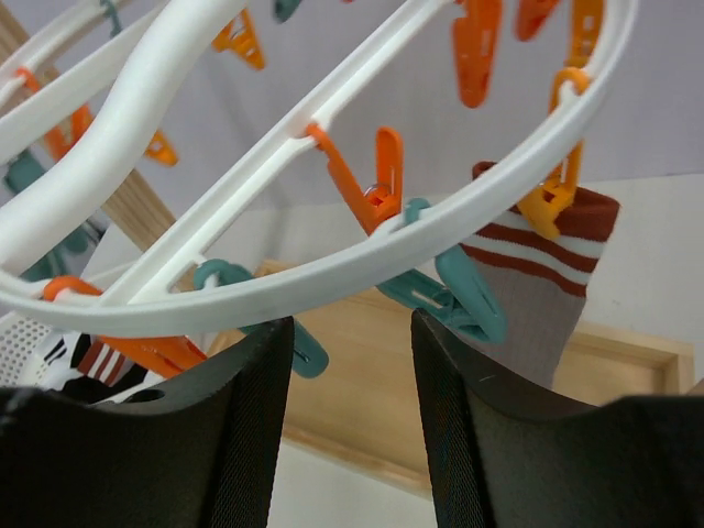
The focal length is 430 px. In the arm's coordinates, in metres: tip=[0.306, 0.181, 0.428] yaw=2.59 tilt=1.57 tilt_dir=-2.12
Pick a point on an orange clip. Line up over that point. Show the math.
Orange clip: at (167, 356)
Going straight down, the gripper lands at: (353, 315)
Gap right in the picture ≈ -0.082 m
Gap up in the picture ≈ 0.000 m
Picture right, in the arm's axes = (cos(yaw), sin(yaw)) = (cos(2.59), sin(2.59)) = (-0.852, 0.524)
Picture up, in the arm's axes = (-sin(yaw), cos(yaw)) = (-0.524, -0.852)
Move = gap right × picture right + gap up × picture up = -0.082 × (-0.852, 0.524) + 0.000 × (-0.524, -0.852) = (0.070, -0.043) m
Goal = tip + move = (0.306, 0.181) + (0.070, -0.043) = (0.376, 0.138) m
Length of the move = √(0.070² + (-0.043)²) = 0.082 m
Already lined up (within 0.02 m)? 0.082 ≥ 0.02, so no
